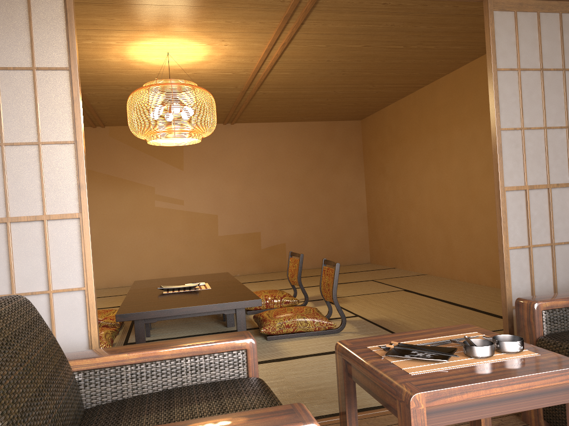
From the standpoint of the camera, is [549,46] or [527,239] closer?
[527,239]

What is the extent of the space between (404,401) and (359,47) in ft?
13.6

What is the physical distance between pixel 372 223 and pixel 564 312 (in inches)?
253

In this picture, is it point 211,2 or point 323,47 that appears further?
point 323,47

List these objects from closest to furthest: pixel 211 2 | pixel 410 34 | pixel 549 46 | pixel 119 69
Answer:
pixel 211 2, pixel 549 46, pixel 410 34, pixel 119 69

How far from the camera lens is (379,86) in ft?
20.6

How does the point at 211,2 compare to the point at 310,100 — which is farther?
the point at 310,100

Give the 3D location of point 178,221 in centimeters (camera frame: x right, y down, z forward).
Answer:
(-169, -3, 786)

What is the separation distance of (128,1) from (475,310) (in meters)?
3.69

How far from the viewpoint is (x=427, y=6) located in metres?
3.86

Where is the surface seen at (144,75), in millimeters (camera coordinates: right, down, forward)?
(-1462, -1541, 5133)

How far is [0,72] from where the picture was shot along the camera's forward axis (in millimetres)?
2407

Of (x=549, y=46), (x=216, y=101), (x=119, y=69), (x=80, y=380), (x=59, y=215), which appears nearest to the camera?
(x=80, y=380)

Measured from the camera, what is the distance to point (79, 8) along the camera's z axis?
347cm

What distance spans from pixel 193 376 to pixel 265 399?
0.33 m

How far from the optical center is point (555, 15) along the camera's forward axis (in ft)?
11.8

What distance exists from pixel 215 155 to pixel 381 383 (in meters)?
6.98

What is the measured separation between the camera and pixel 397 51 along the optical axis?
491cm

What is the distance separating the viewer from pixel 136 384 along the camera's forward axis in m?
1.62

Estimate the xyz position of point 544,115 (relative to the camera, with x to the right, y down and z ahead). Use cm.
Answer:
(131, -54, 249)

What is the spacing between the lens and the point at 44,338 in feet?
4.71

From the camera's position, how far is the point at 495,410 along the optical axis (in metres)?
1.25

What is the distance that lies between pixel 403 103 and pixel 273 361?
4983 mm
